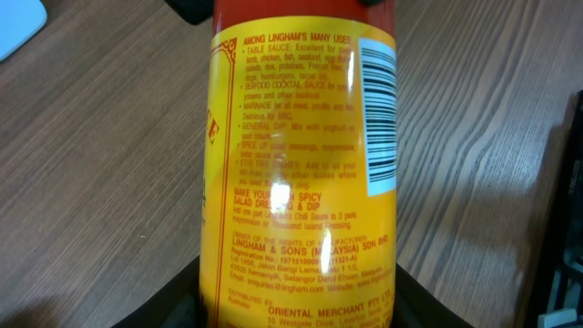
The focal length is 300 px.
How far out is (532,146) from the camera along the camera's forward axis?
0.344 metres

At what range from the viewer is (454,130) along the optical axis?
33.8 cm

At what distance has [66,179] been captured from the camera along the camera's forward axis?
0.274 m

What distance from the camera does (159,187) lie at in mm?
281

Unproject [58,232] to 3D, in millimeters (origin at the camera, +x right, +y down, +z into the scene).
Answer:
(-206, 60, 258)

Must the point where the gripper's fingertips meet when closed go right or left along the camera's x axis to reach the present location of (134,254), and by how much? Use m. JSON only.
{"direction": "left", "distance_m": 0.138}

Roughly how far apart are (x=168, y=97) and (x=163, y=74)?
30mm

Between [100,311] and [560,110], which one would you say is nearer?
[100,311]

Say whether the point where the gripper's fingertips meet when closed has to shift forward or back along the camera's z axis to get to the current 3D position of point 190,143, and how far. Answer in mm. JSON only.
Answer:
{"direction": "forward", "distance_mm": 204}

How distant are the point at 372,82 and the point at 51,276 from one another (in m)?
0.308

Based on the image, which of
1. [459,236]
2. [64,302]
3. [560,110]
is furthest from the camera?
[560,110]

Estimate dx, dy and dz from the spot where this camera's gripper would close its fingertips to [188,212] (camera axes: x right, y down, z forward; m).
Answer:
(-0.096, 0.011, 0.181)

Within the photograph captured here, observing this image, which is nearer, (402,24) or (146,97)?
(146,97)

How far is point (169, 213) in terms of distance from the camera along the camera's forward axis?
274mm

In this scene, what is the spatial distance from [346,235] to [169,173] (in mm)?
263

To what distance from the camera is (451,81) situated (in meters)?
0.362

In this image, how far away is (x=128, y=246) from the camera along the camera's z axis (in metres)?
0.260

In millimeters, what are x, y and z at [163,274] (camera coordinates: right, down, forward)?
(-112, 96, 256)

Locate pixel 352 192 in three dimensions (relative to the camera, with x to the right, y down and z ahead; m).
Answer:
(0.012, 0.005, 0.057)

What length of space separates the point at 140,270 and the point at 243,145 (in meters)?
0.252

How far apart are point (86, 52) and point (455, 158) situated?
1.388 feet

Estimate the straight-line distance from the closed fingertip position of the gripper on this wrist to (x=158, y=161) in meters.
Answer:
0.236

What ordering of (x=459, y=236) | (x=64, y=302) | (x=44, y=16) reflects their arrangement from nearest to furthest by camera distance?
(x=64, y=302) < (x=459, y=236) < (x=44, y=16)

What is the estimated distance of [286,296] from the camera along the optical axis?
0.055 m

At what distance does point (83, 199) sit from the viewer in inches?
10.61

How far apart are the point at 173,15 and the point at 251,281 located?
38.1cm
